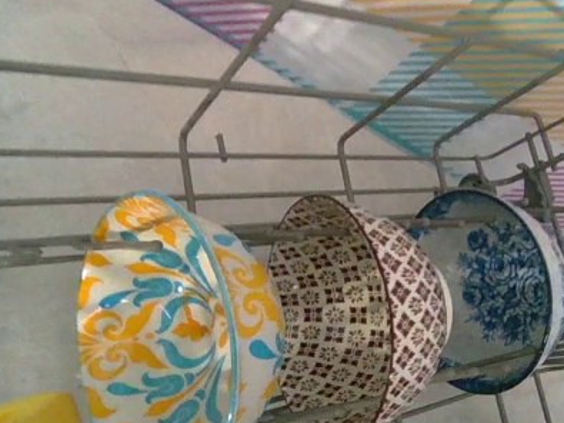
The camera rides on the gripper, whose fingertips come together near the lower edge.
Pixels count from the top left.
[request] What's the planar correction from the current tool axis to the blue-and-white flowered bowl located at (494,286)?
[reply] 9.8 cm to the right, then 13.0 cm down.
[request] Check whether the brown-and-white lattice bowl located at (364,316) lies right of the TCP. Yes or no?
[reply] Yes.
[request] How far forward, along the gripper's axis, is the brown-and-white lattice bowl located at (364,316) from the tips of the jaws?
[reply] ~18.4 cm.
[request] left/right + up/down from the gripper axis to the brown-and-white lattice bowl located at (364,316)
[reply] 1.3 cm to the right, then 11.7 cm down.
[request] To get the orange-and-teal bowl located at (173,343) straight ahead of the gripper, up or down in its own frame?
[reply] Down.
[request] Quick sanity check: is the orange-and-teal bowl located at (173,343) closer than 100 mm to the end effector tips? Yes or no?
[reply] No.
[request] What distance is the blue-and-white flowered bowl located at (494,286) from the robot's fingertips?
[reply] ~28.4 cm.
